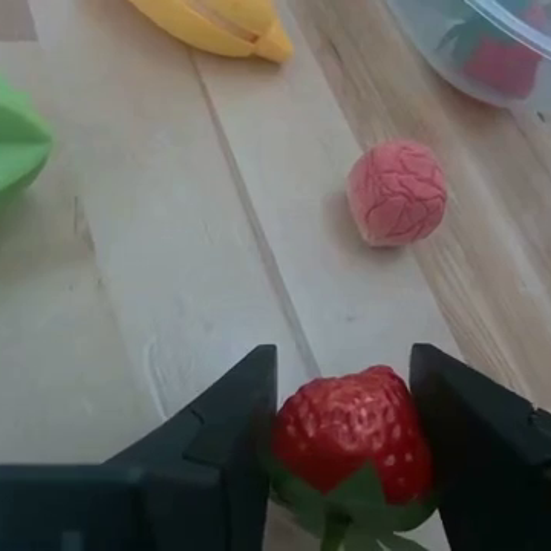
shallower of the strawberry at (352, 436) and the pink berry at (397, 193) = the strawberry
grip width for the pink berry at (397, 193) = 3 cm
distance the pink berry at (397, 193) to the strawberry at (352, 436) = 7 cm
